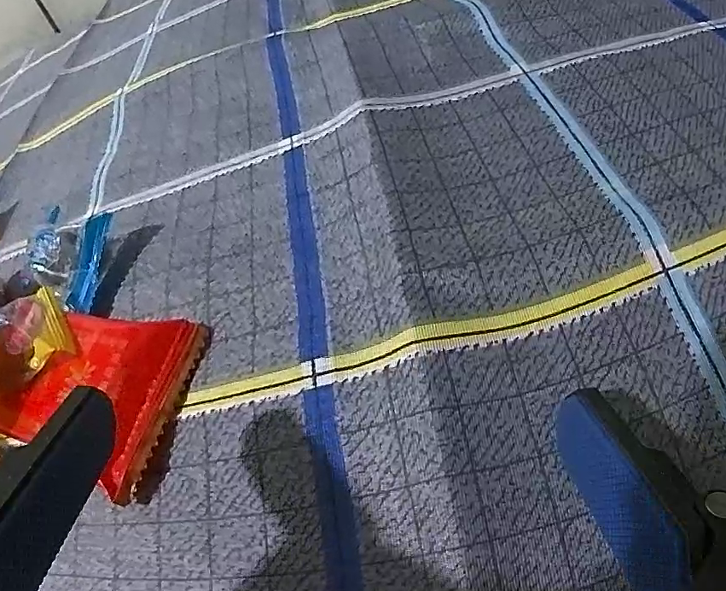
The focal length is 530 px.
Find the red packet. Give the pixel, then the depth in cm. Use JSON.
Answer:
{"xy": [128, 385], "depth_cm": 14.7}

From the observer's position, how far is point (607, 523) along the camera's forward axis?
0.272 ft

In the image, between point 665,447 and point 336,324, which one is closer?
point 665,447

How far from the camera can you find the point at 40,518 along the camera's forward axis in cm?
7.1

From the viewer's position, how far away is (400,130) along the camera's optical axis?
0.194 m

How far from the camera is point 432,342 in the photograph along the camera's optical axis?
14.0 cm

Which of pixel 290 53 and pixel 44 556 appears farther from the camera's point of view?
pixel 290 53

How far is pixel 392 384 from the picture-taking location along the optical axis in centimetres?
13.6

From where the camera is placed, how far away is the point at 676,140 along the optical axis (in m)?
0.153

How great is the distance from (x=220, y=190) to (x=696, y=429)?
0.187 meters

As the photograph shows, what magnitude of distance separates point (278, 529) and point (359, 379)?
0.149 feet

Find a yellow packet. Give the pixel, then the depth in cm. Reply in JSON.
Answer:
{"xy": [4, 351], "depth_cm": 14.8}

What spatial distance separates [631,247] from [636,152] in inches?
1.63

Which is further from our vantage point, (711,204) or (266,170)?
(266,170)

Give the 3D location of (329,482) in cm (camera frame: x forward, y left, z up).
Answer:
(12.7, 0.8, -4.7)

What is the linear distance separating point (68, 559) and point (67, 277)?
0.110 m

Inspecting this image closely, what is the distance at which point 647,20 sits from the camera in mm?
196

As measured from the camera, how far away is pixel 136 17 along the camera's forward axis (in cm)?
40.0

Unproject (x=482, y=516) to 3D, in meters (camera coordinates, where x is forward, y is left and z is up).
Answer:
(0.111, -0.027, -0.051)
